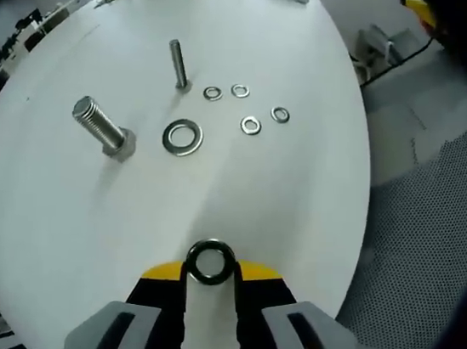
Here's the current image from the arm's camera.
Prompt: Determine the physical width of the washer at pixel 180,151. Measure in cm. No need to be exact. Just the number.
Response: 4

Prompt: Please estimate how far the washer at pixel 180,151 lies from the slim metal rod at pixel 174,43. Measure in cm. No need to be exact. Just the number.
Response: 10

